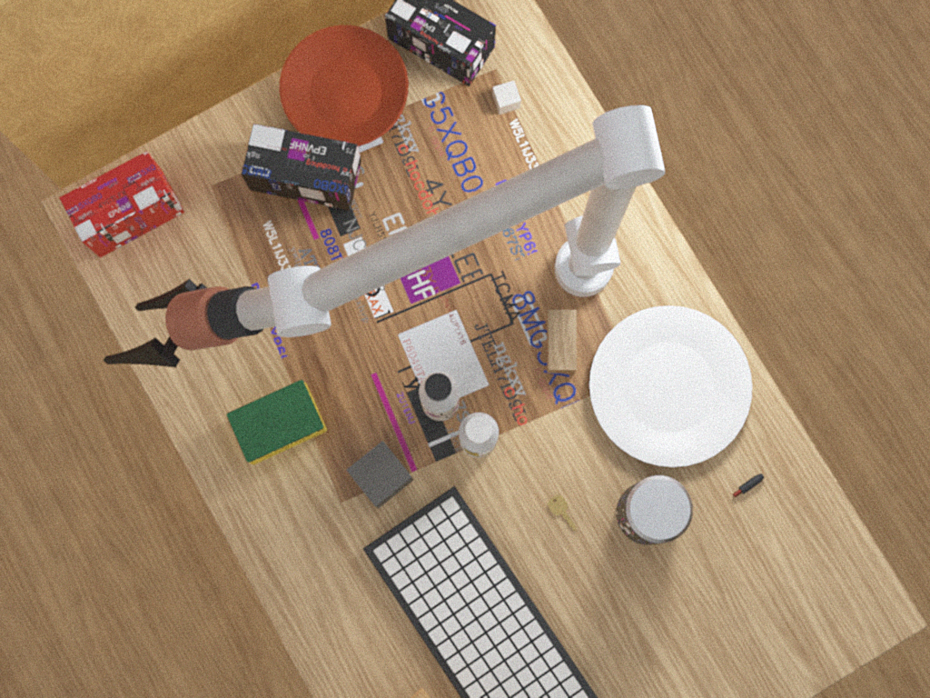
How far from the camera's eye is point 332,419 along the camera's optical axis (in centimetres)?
159.6

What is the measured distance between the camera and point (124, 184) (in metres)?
1.563

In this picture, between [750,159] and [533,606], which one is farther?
[750,159]

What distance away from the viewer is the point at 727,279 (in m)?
2.574

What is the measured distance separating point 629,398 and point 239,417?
1.516 feet

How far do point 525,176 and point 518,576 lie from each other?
56.6 cm

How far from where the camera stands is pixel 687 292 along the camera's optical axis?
63.84 inches

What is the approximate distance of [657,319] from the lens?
5.254 feet

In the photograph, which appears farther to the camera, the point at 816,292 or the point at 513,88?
the point at 816,292

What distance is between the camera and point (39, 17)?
1.528 m

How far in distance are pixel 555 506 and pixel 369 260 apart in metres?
0.466

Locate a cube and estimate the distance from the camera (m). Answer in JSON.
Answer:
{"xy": [506, 97], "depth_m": 1.634}

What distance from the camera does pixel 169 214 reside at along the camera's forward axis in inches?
63.58

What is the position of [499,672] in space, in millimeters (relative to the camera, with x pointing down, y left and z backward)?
(370, -40, -1531)

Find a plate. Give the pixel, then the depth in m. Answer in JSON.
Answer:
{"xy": [670, 386], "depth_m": 1.598}

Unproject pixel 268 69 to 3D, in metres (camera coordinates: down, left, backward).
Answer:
(-0.416, 0.293, -1.988)

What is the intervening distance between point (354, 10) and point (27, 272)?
3.225ft

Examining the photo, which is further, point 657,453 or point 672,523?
point 657,453

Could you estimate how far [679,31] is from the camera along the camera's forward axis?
8.722 ft
